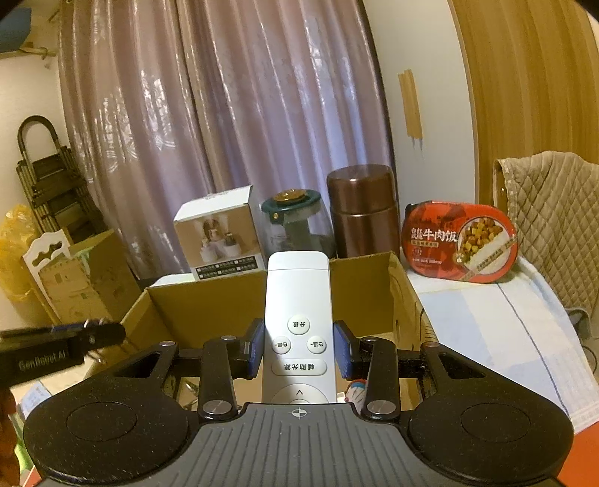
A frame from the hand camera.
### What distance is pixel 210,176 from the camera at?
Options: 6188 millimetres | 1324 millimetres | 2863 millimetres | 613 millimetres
1324 millimetres

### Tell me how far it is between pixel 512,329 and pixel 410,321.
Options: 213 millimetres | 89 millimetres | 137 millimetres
213 millimetres

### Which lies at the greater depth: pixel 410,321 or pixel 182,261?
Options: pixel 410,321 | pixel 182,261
pixel 182,261

